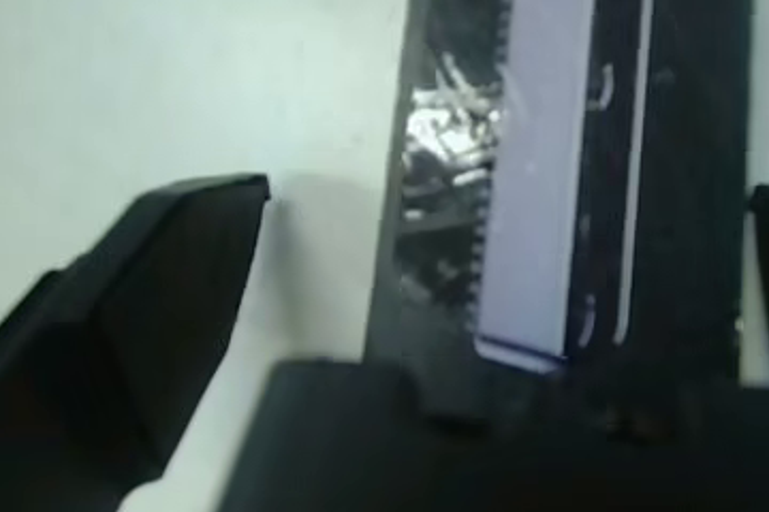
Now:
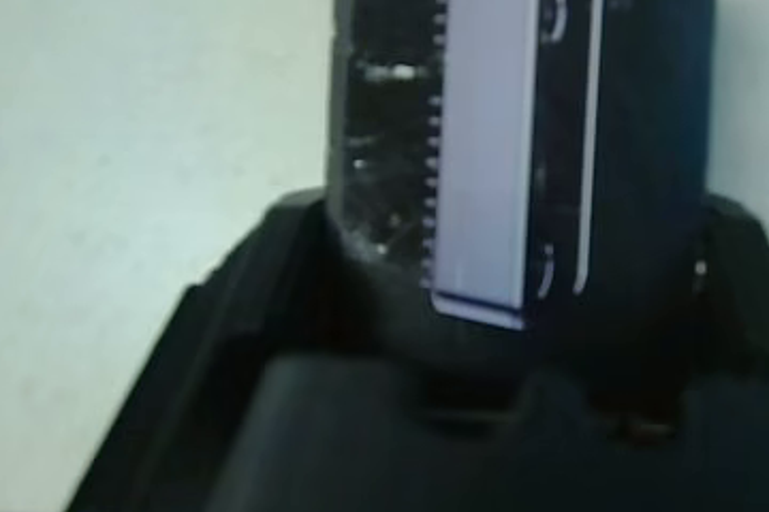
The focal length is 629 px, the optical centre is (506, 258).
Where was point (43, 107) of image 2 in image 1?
out of view
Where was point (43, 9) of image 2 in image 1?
out of view
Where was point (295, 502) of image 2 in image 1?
on the gripper
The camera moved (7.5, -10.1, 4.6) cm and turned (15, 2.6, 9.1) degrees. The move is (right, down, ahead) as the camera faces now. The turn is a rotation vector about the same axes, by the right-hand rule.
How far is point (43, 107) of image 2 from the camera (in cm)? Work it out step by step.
Match in image 1: out of view, so can't triangulate
Depth ~ 14.5 cm
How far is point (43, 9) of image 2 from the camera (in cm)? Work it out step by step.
Match in image 1: out of view, so can't triangulate
Depth ~ 15.7 cm
